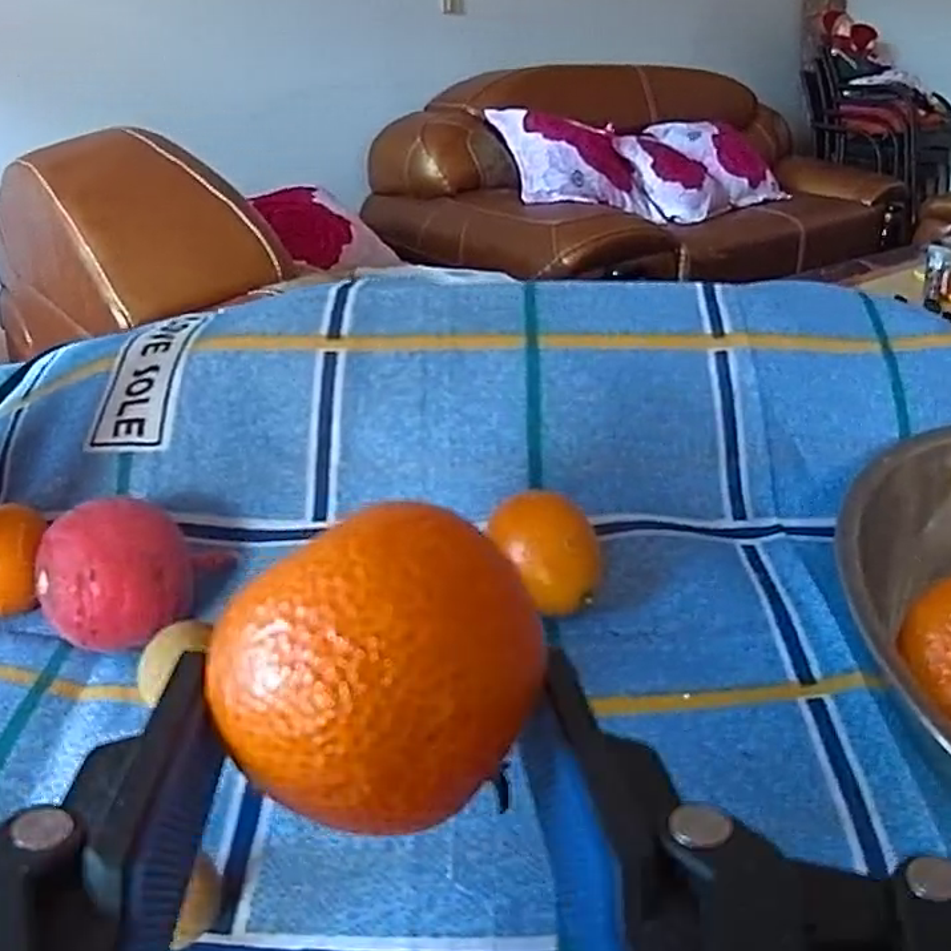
is the big orange at (375, 672) thinner than 8 centimeters across
Yes.

